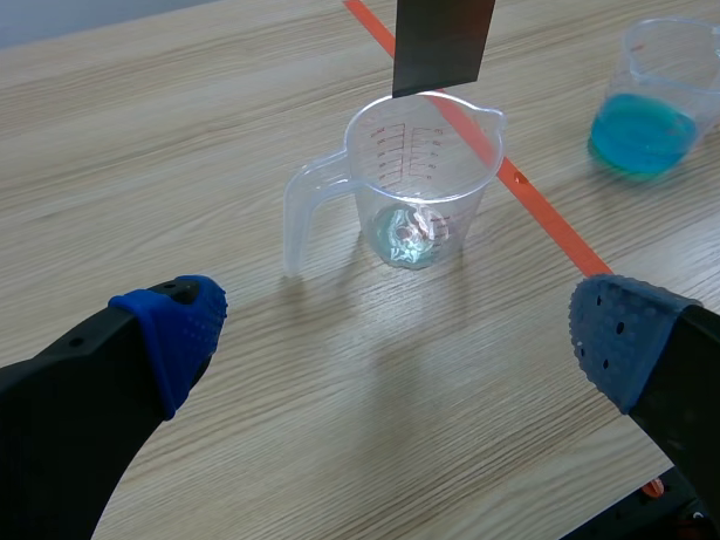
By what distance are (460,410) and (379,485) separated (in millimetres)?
63

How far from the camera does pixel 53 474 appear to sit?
0.068 metres

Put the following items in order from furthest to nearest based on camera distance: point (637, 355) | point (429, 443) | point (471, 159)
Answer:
point (471, 159) > point (429, 443) > point (637, 355)

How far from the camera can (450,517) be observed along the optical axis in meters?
0.239

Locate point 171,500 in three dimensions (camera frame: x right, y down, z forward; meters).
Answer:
(-0.101, 0.124, 0.243)

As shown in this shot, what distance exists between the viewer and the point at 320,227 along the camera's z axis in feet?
1.132

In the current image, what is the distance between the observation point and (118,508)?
9.50 inches

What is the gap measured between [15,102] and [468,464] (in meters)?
0.494

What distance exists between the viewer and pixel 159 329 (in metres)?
0.090

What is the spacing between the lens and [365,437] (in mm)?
262

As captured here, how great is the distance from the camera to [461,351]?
11.42 inches

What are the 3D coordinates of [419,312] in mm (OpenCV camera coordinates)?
(40, 28, 306)

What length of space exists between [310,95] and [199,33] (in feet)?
0.536

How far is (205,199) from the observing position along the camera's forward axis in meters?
0.362

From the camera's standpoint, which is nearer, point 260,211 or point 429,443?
point 429,443

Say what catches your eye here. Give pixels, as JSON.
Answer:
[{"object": "beaker", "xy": [423, 178]}]

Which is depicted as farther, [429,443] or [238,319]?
[238,319]

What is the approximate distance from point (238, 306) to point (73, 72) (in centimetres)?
33.1
